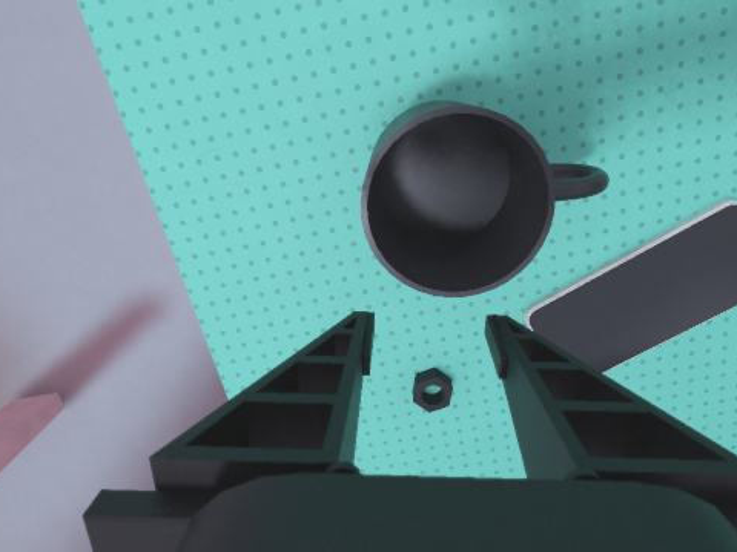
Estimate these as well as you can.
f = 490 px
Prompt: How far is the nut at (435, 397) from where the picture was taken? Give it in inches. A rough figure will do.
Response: Around 14 in.

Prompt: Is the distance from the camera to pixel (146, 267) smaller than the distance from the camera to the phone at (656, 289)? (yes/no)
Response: No.

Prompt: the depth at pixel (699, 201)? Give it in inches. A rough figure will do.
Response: Around 12 in.

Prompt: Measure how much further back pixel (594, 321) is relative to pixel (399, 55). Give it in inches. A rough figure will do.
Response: Around 2 in.

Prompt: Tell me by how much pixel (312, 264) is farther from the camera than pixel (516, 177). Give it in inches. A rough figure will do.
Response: Around 2 in.

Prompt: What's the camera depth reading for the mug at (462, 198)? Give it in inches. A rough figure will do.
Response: Around 12 in.

